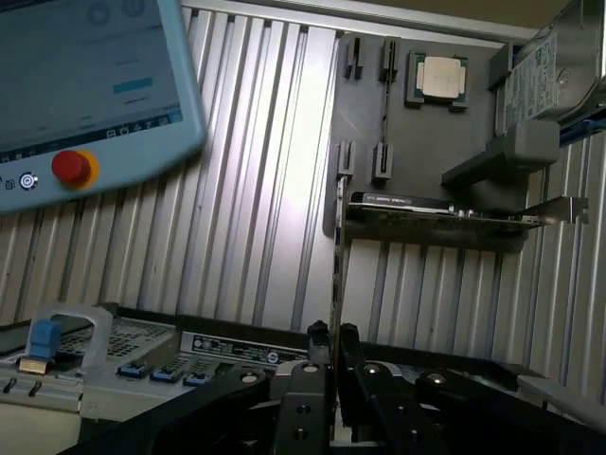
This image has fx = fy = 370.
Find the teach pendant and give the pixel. [95, 76]
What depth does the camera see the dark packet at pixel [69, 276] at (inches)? No dark packet in view, so I can't say.
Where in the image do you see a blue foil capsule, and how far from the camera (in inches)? I can't see the blue foil capsule here.
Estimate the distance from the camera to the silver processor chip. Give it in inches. 14.7 inches
